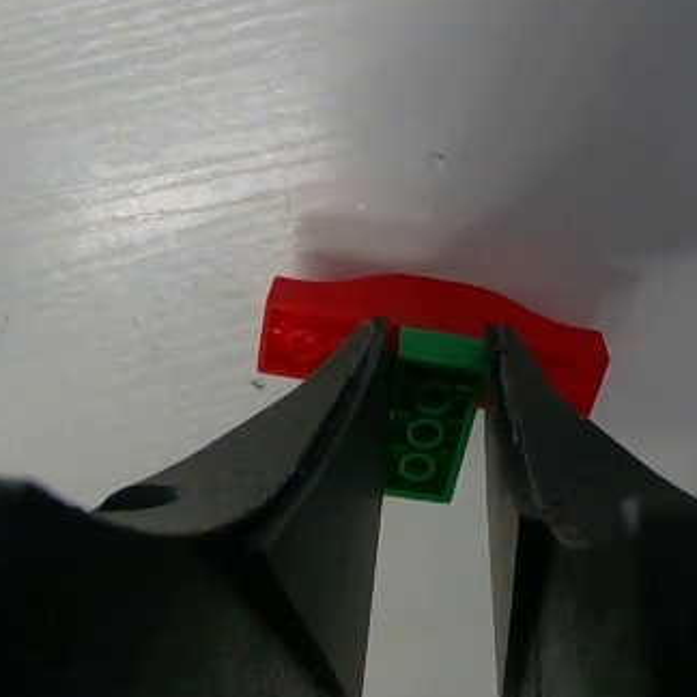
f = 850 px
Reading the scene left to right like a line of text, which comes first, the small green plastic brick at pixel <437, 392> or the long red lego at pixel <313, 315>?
the long red lego
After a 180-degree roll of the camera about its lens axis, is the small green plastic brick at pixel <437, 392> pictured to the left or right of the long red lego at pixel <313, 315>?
left
